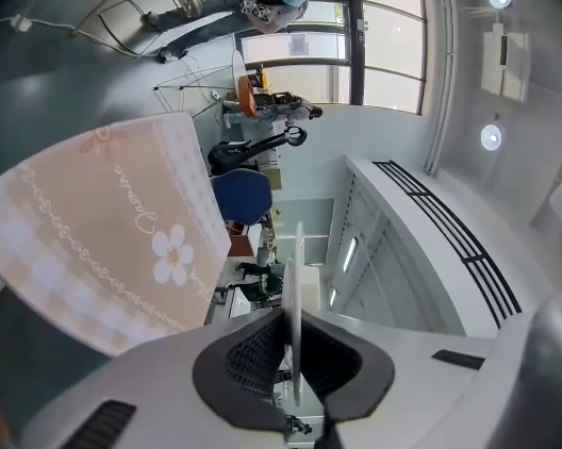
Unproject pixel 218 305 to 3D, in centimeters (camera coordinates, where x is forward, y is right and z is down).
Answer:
(153.4, -67.0, 86.6)

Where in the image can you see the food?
[311, 285]

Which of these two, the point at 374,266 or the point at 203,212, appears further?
the point at 374,266

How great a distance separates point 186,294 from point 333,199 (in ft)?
14.650

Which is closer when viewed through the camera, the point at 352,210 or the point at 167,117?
the point at 167,117

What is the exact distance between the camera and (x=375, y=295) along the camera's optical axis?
2.795 meters

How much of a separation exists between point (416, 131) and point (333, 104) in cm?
222.7

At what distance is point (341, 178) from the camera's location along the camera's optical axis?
396.2cm

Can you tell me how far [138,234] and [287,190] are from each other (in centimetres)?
413.8

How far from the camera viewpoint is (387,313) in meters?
2.263

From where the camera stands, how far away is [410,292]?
1751mm

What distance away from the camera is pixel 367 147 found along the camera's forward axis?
3384mm

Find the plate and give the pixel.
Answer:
[295, 269]

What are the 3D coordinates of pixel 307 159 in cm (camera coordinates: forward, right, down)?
(369.3, 62.2, -158.4)

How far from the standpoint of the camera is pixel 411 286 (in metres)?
1.741

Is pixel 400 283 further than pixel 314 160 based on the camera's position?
No

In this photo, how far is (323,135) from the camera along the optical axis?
131.03 inches

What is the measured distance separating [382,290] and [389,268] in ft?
1.346

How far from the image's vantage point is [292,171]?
3.922m

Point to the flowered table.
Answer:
(102, 237)
